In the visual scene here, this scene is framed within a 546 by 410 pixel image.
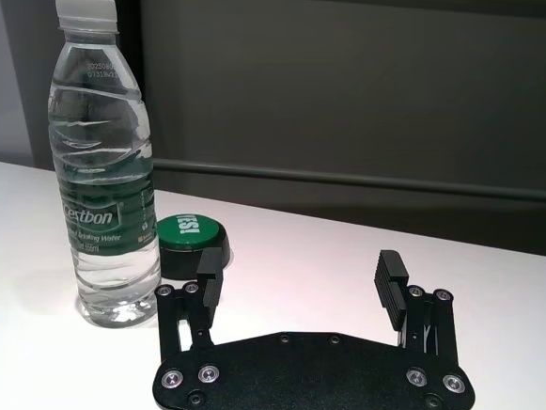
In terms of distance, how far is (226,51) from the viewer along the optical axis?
89.6cm

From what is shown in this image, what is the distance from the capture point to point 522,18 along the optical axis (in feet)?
2.085

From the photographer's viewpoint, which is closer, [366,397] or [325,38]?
[366,397]

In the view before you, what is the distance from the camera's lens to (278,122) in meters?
0.955

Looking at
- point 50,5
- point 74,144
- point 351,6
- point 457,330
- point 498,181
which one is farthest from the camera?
point 498,181

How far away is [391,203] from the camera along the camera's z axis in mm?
1014

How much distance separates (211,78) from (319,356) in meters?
0.911

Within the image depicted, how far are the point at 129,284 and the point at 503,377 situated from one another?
11.24 inches

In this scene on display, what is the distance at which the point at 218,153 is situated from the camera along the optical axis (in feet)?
3.324

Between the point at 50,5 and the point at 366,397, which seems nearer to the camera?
the point at 366,397

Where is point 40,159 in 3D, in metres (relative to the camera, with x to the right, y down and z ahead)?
(-0.407, -0.080, 0.649)

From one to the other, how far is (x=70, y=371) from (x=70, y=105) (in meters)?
0.175

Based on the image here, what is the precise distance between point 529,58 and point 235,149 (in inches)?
28.28

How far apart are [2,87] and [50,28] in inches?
5.40

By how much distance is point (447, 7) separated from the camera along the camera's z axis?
2.095ft

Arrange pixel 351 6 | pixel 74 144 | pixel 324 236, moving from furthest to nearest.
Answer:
pixel 351 6
pixel 324 236
pixel 74 144

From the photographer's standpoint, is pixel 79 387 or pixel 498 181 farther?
pixel 498 181

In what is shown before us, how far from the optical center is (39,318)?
0.292 metres

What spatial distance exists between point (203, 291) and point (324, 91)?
0.835 m

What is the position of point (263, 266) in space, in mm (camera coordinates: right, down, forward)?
(-10, 64, 385)

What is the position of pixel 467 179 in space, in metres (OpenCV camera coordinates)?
(0.508, -0.067, 0.960)

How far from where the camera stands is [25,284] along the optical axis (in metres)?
0.329

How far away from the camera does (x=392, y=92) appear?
89.1 centimetres
